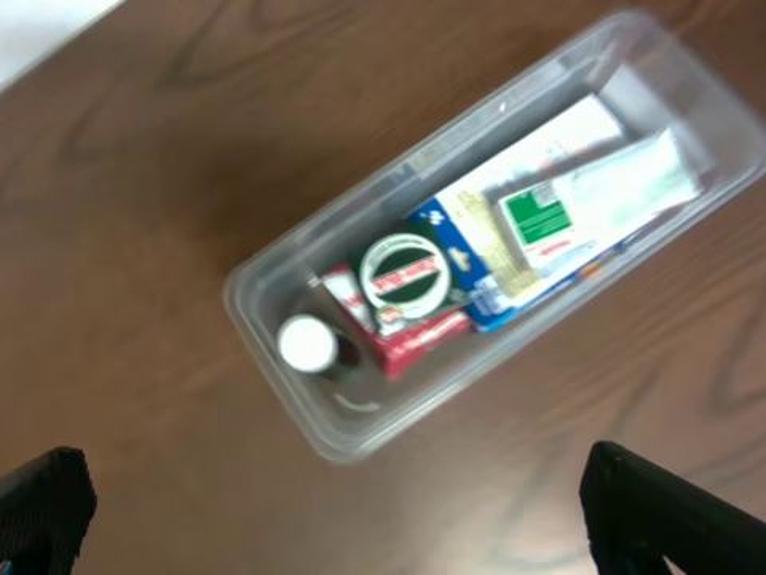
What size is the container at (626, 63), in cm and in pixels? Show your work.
Real size ≈ 32.7 cm
Edge pixels: (269, 383), (717, 79)
Apparent size = √((717 − 269)² + (383 − 79)²) = 541 px
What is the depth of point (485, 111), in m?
0.335
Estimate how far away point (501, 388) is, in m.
0.383
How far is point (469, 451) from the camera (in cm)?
37.7
